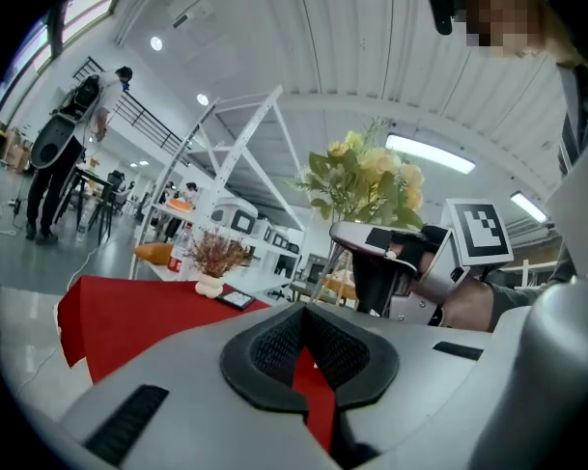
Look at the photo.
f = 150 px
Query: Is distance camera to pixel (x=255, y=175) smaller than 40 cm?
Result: no
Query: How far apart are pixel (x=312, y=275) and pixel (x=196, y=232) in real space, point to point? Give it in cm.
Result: My estimate is 237.5 cm.
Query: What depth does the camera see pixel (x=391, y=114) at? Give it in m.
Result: That's 1.096 m.
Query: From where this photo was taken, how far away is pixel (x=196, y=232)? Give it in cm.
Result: Pixel (x=196, y=232) sits about 53.0 cm away.
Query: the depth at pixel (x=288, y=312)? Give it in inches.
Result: Roughly 3.7 in from the viewpoint.
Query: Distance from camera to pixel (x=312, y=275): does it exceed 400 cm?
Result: no
